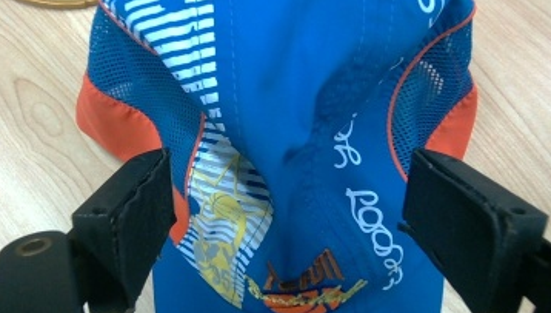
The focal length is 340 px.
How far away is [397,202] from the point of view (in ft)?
0.434

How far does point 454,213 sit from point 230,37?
7.0 cm

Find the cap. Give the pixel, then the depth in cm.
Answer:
(282, 116), 9.2 cm

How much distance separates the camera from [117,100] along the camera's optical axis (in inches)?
5.86

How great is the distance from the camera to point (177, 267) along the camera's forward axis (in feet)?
0.546

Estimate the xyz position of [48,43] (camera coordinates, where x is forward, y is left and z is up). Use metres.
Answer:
(0.197, 0.140, 0.069)

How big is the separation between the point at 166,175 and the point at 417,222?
0.223 feet

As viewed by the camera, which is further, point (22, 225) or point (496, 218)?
point (22, 225)

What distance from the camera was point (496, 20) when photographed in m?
0.213

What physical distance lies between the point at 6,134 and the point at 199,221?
145 millimetres

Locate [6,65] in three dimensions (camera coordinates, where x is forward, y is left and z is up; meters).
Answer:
(0.194, 0.164, 0.055)

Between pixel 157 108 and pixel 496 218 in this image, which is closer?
pixel 496 218

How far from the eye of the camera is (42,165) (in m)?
0.187

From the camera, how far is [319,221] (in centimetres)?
11.9

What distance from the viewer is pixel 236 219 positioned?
12.2 cm

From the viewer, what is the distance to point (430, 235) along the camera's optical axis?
0.085 meters

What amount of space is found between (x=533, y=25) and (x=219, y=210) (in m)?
0.228

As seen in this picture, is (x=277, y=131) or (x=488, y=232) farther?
(x=277, y=131)
